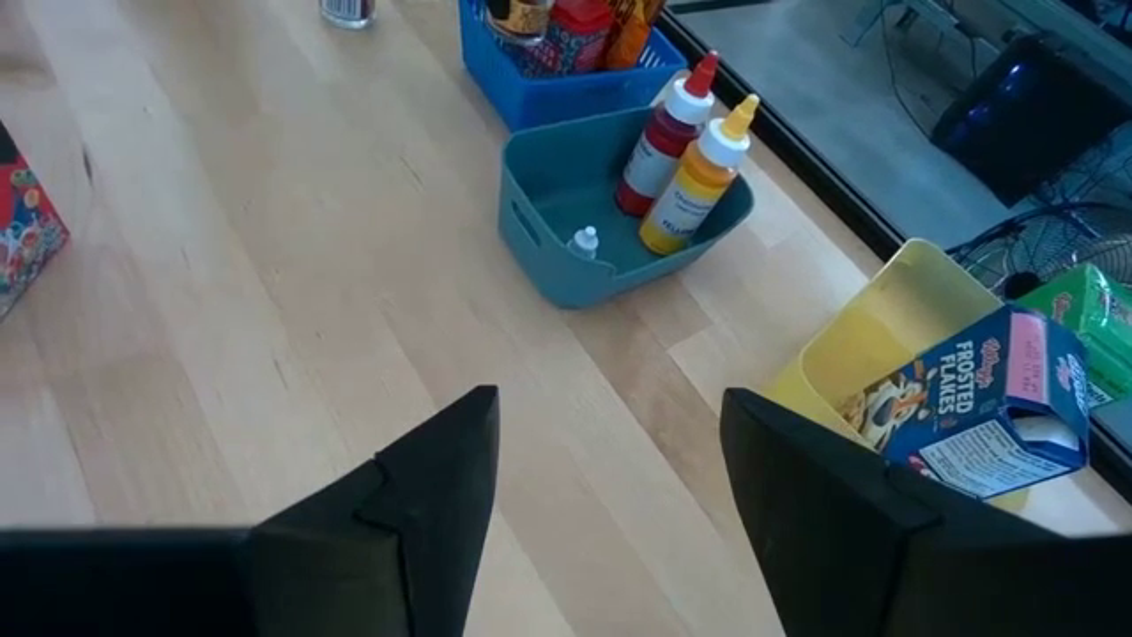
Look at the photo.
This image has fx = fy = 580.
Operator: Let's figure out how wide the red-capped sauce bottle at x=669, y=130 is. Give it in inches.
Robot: 1.2 in
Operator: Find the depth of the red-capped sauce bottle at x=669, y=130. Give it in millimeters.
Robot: 356 mm
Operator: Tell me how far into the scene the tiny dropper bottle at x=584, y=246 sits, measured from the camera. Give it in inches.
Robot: 12.9 in
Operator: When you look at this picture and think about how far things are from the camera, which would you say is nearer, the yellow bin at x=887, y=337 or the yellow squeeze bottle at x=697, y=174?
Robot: the yellow squeeze bottle
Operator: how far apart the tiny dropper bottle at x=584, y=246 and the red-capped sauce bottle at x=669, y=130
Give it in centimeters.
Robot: 9.7 cm
